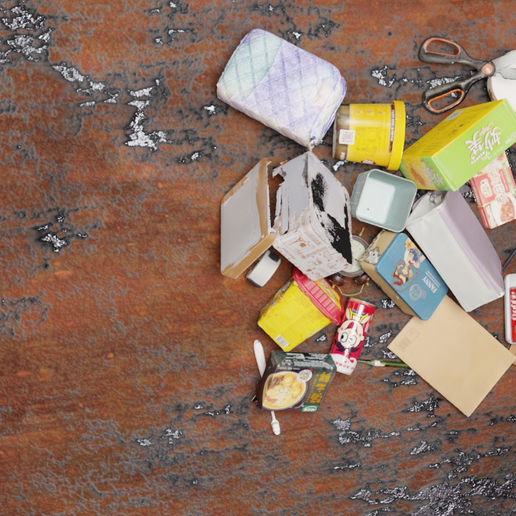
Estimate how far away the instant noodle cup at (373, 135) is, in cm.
113.0
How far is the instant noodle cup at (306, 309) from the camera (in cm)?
114.4
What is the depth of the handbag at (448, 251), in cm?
117.5
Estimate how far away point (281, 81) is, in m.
1.04
